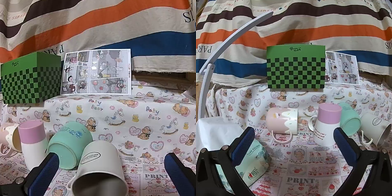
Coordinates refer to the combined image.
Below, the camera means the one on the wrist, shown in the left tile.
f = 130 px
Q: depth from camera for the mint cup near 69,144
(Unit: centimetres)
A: 23.4 centimetres
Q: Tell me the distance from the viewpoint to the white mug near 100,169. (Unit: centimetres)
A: 14.5 centimetres
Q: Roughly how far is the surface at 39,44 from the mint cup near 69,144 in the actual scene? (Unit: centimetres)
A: 37.2 centimetres
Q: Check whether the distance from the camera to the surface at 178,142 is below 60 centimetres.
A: yep
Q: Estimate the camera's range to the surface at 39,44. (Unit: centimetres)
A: 40.1 centimetres
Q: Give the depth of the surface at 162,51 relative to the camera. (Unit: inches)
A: 11.4 inches
